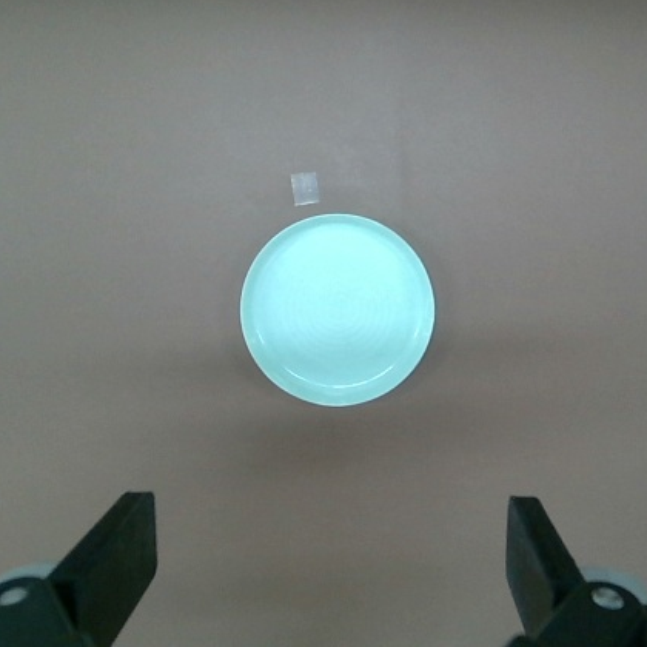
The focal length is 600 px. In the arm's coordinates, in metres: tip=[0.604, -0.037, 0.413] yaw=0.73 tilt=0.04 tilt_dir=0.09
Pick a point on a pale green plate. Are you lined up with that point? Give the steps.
Pale green plate: pixel (338, 308)
Spot straight below the gripper: (345, 299)
Offset right in the image ≈ -0.007 m
Offset up in the image ≈ -0.009 m
Image right, in the arm's axes = (cos(yaw), sin(yaw)) = (cos(0.73), sin(0.73)) = (0.745, 0.667)
Image up, in the arm's axes = (-sin(yaw), cos(yaw)) = (-0.667, 0.745)
Move = offset right × image right + offset up × image up = -0.007 × (0.745, 0.667) + (-0.009) × (-0.667, 0.745) = (0.001, -0.011) m
Target = tip + move = (0.604, -0.037) + (0.001, -0.011) = (0.605, -0.048) m
Length of the move = √(0.001² + (-0.011)²) = 0.011 m
Lined up (within 0.02 m)? 0.011 < 0.02, so yes
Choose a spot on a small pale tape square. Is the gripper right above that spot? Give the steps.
Small pale tape square: pixel (307, 185)
Spot straight below the gripper: (345, 299)
Offset right in the image ≈ -0.034 m
Offset up in the image ≈ 0.111 m
Image right, in the arm's axes = (cos(yaw), sin(yaw)) = (cos(0.73), sin(0.73)) = (0.745, 0.667)
Image up, in the arm's axes = (-sin(yaw), cos(yaw)) = (-0.667, 0.745)
Move = offset right × image right + offset up × image up = -0.034 × (0.745, 0.667) + 0.111 × (-0.667, 0.745) = (-0.099, 0.060) m
Target = tip + move = (0.604, -0.037) + (-0.099, 0.060) = (0.505, 0.023) m
Length of the move = √((-0.099)² + 0.060²) = 0.116 m
Lined up (within 0.02 m)? 0.116 ≥ 0.02, so no
